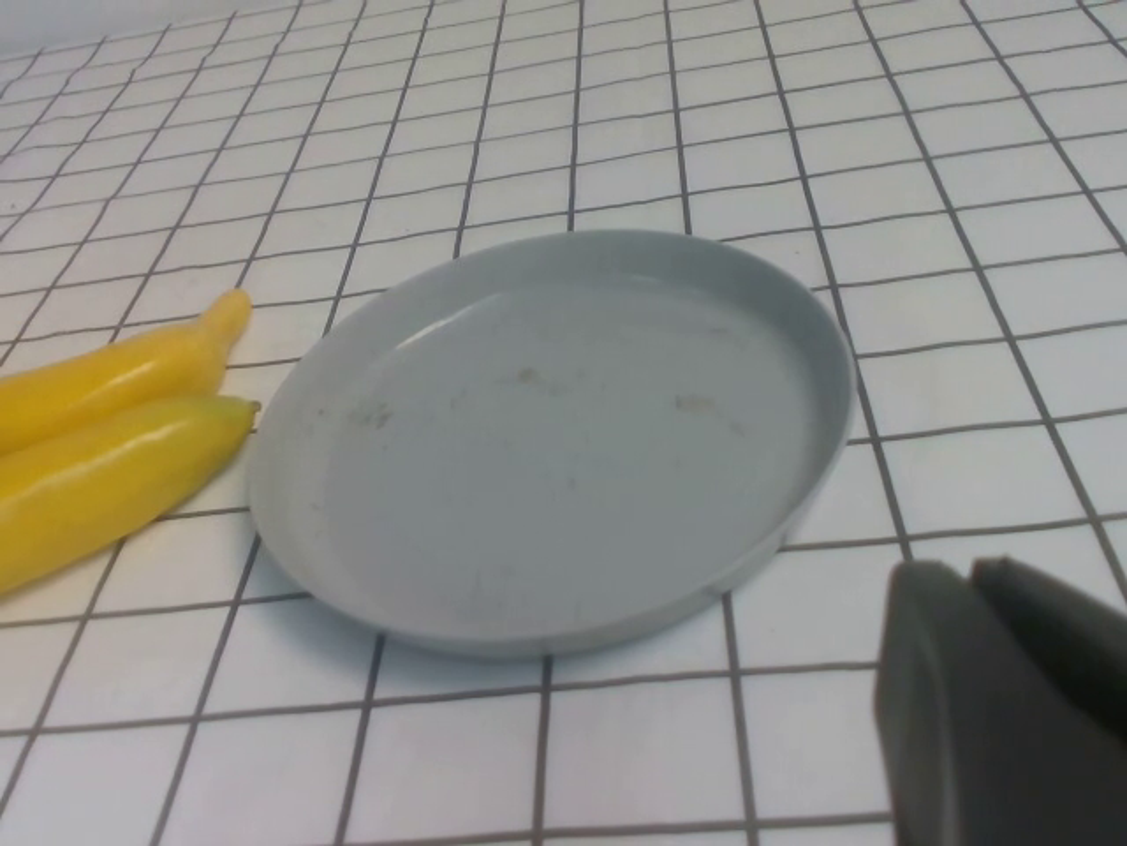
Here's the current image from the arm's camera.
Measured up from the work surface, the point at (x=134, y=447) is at 0.03 m.
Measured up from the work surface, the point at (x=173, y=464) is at 0.02 m.
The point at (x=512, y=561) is 0.00 m above the work surface.
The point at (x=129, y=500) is 0.02 m above the work surface.
